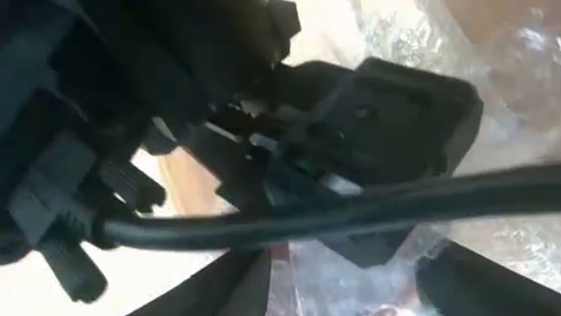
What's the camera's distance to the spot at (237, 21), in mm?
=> 125 mm
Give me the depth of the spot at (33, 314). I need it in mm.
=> 279 mm
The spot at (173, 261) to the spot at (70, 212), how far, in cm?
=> 17.8 cm
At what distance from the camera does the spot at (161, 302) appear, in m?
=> 0.063 m
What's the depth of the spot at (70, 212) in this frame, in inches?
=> 4.0 in
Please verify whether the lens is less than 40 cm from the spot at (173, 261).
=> Yes
